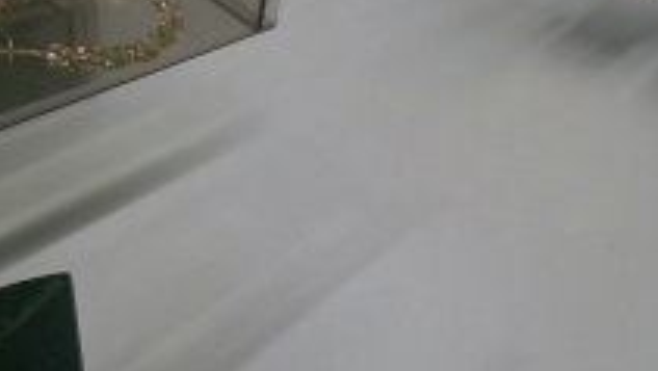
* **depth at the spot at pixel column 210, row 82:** 27.9 centimeters
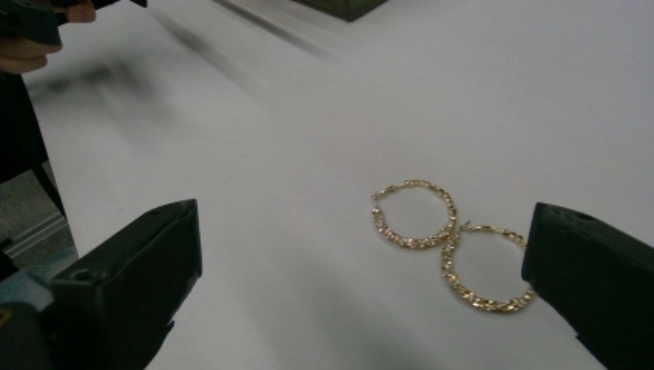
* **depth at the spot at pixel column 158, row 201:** 22.3 centimeters
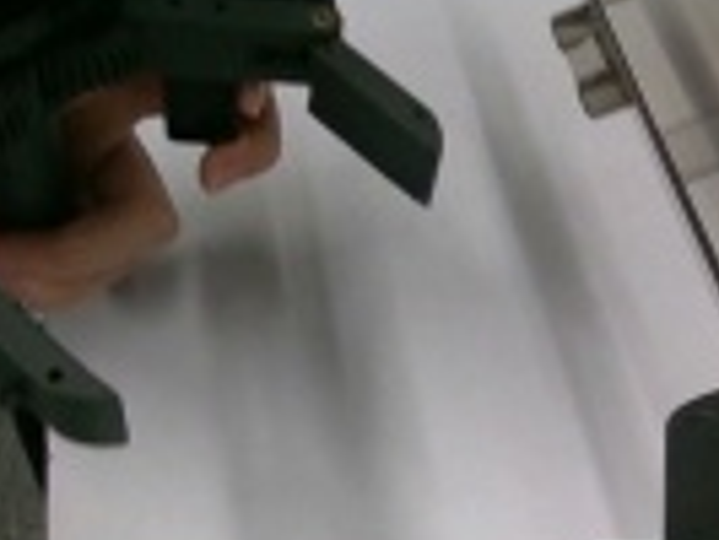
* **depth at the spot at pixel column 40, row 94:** 30.4 centimeters
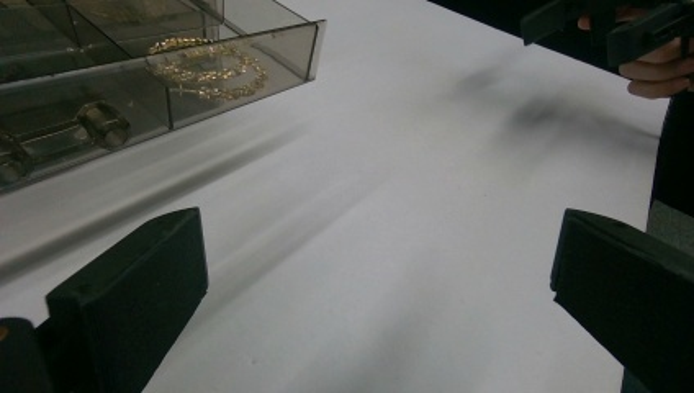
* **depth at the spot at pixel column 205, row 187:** 20.6 centimeters
